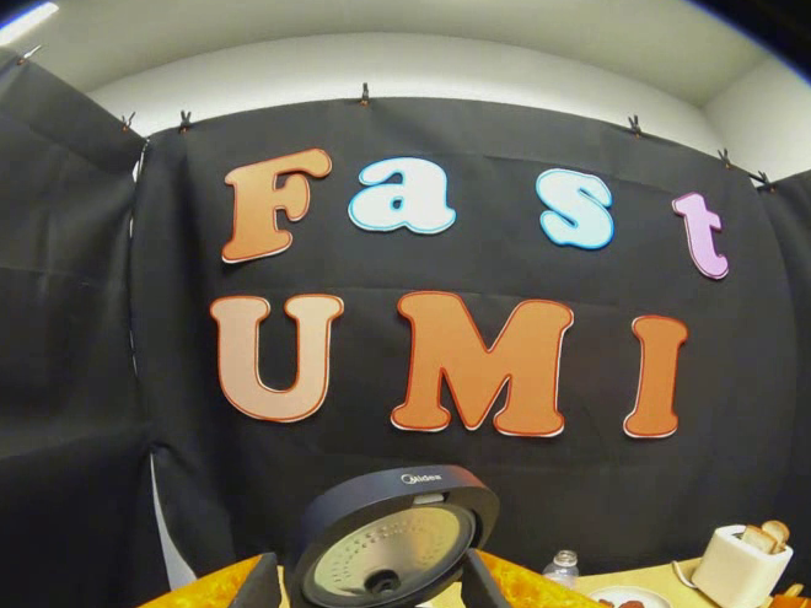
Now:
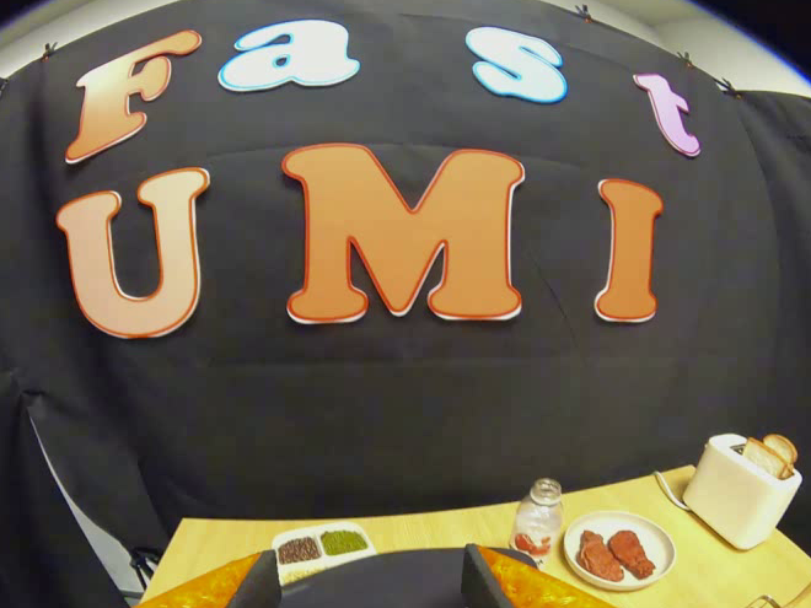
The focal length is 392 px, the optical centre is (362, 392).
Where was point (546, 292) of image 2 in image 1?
[584, 414]
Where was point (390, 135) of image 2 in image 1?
[475, 285]
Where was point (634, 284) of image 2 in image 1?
[658, 406]
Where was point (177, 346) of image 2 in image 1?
[299, 431]
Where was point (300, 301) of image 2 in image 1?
[401, 412]
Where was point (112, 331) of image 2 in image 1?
[248, 411]
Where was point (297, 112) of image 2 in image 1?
[409, 256]
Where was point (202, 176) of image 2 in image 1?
[338, 303]
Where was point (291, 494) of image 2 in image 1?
hidden
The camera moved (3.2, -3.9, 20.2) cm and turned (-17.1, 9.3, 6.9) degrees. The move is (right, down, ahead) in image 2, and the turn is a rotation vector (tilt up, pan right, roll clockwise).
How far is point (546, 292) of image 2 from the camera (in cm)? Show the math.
Match in image 1: (584, 414)
Lens distortion: too large to triangulate
Depth ≈ 57.3 cm
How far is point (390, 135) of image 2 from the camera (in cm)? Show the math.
Match in image 1: (475, 285)
Lens distortion: too large to triangulate
Depth ≈ 46.3 cm
